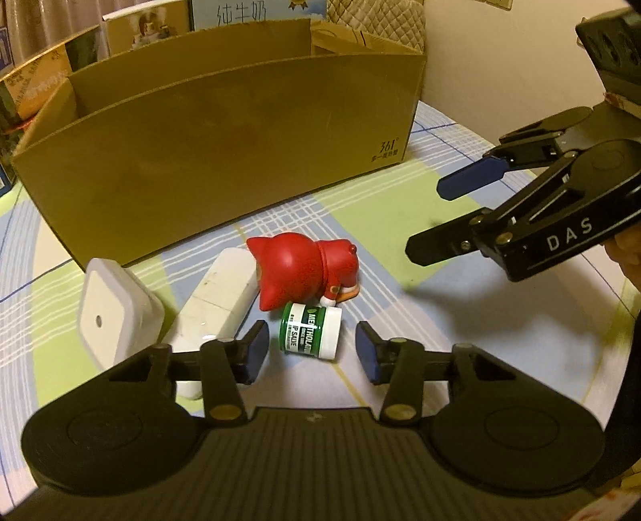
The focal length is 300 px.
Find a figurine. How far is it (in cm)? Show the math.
Location: (299, 270)
Endpoints: (258, 272), (358, 266)
Apparent size = √((358 − 258)² + (272 − 266)²) = 100 px
Real size ≈ 6.3 cm
Distance = focal length × real size / apparent size = 300 × 6.3 / 100 = 18.9 cm
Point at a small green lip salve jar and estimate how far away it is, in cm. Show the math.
Location: (310, 330)
Endpoints: (280, 326), (338, 334)
Apparent size = √((338 − 280)² + (334 − 326)²) = 59 px
Real size ≈ 3.2 cm
Distance = focal length × real size / apparent size = 300 × 3.2 / 59 = 16.3 cm
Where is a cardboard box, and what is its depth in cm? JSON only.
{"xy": [168, 140], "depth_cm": 15.9}
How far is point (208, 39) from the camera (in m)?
0.28
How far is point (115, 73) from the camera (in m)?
0.24
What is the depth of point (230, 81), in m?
0.15
